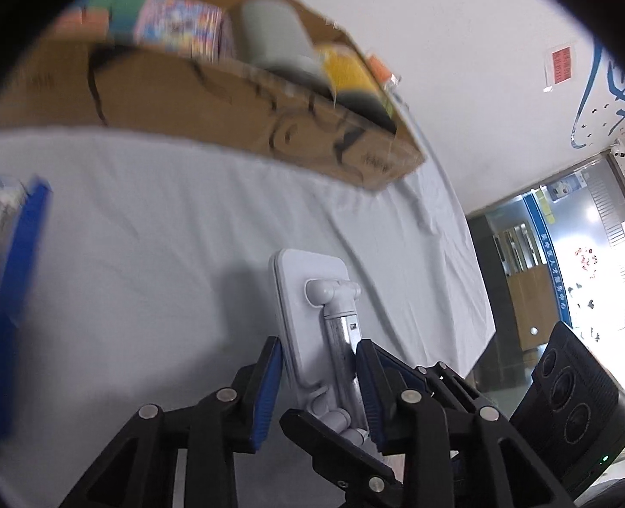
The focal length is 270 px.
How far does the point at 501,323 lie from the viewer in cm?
169.9

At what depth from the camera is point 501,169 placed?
1267 mm

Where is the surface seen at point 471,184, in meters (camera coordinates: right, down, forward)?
(0.985, -0.449, 1.417)

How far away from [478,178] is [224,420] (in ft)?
5.688

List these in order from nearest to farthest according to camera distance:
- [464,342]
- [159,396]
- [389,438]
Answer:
[389,438]
[159,396]
[464,342]

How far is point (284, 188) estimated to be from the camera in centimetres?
20.1

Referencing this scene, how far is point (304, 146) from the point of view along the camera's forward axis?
0.197 metres

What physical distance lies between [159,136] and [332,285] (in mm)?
145

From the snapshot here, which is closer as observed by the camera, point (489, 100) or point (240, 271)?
point (240, 271)

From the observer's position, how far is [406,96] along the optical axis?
2.393 ft

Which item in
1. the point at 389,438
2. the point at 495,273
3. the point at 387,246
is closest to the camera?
the point at 389,438

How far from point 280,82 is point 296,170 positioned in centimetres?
9.0

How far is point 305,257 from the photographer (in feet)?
0.437

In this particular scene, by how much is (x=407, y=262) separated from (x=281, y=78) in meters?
0.234

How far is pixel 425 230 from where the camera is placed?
1.171ft

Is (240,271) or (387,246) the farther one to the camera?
(387,246)

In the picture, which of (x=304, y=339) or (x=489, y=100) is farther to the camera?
(x=489, y=100)

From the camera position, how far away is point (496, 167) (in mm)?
1232

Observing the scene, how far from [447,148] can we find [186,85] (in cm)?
121.3

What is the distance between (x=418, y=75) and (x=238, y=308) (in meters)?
0.854

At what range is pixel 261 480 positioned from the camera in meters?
0.102

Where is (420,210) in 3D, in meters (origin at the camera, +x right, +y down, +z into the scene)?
(0.157, -0.065, 0.364)

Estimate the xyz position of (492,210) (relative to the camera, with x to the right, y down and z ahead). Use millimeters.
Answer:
(1444, -379, 1780)
